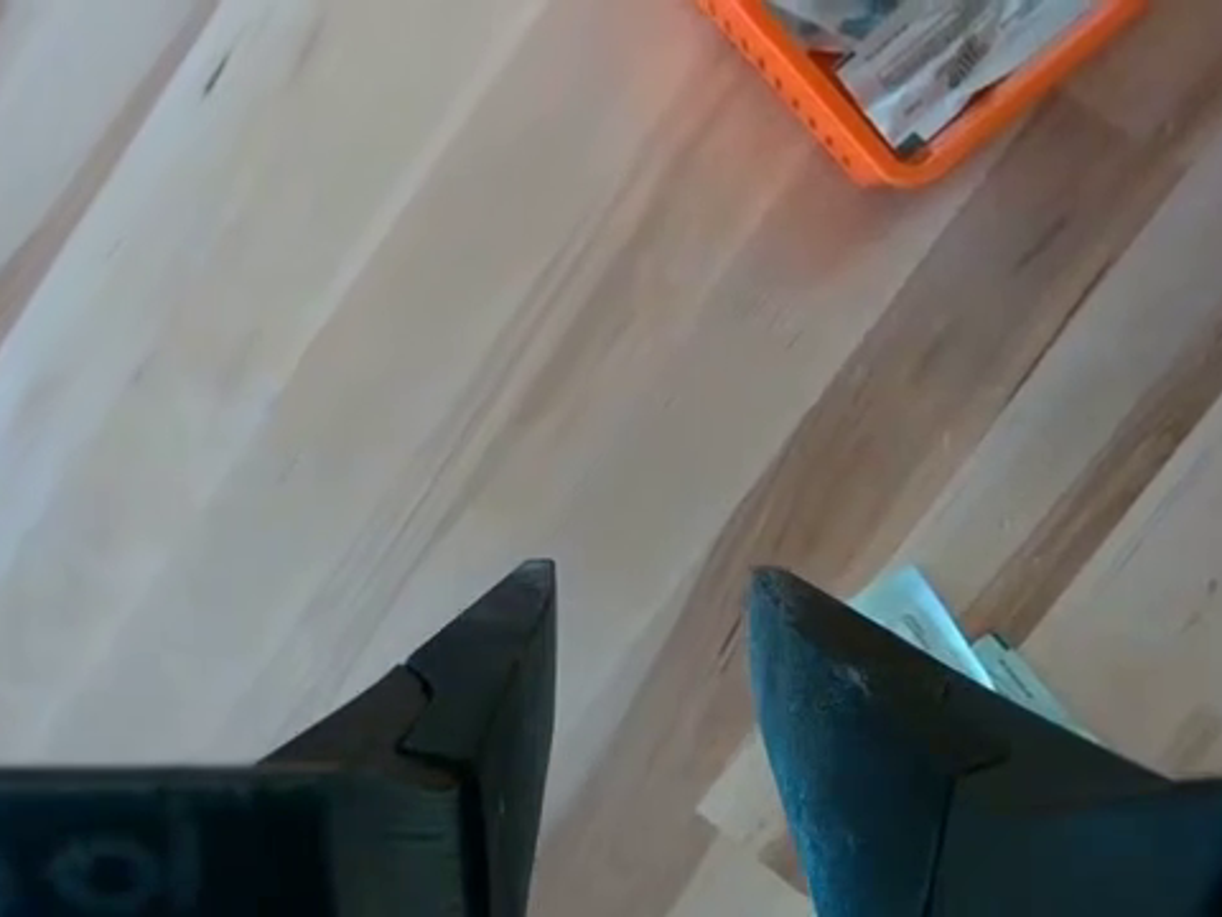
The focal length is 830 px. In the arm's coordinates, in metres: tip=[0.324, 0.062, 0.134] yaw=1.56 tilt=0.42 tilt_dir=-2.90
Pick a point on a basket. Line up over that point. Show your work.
Basket: pixel (922, 92)
Where the gripper would land: (675, 555)
Gap right in the image ≈ 0.072 m
Gap up in the image ≈ 0.132 m
Image right, in the arm's axes = (cos(yaw), sin(yaw)) = (cos(1.56), sin(1.56)) = (0.011, 1.000)
Image up, in the arm's axes = (-sin(yaw), cos(yaw)) = (-1.000, 0.011)
Move = gap right · image right + gap up · image up = 0.072 · (0.011, 1.000) + 0.132 · (-1.000, 0.011) = (-0.131, 0.073) m
Target = tip + move = (0.324, 0.062) + (-0.131, 0.073) = (0.193, 0.135) m
Length of the move = √((-0.131)² + 0.073²) = 0.150 m
Already lined up (within 0.02 m)? 0.150 ≥ 0.02, so no
